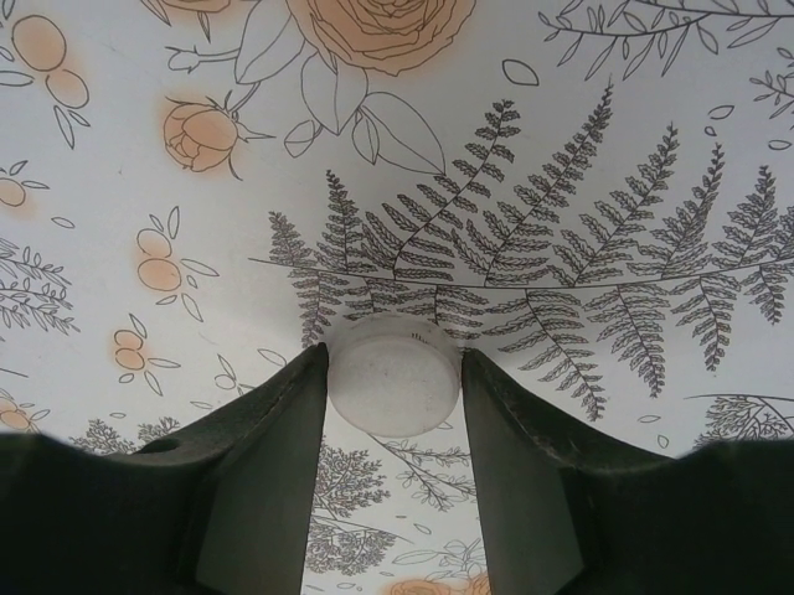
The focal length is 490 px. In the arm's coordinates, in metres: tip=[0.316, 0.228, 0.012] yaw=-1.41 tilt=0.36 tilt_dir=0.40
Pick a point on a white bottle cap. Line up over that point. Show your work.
White bottle cap: at (395, 365)
Going straight down, the gripper lands at: (393, 358)
Gap right in the picture ≈ 0.001 m
Gap up in the picture ≈ 0.001 m
Picture right, in the arm's axes = (cos(yaw), sin(yaw)) = (cos(-1.41), sin(-1.41)) = (0.160, -0.987)
Picture up, in the arm's axes = (-sin(yaw), cos(yaw)) = (0.987, 0.160)
Move = gap right · picture right + gap up · picture up = 0.001 · (0.160, -0.987) + 0.001 · (0.987, 0.160) = (0.001, -0.001) m
Goal = tip + move = (0.316, 0.228) + (0.001, -0.001) = (0.317, 0.227) m
Length of the move = √(0.001² + (-0.001)²) = 0.001 m
Lined up already (within 0.02 m)? 0.001 < 0.02, so yes
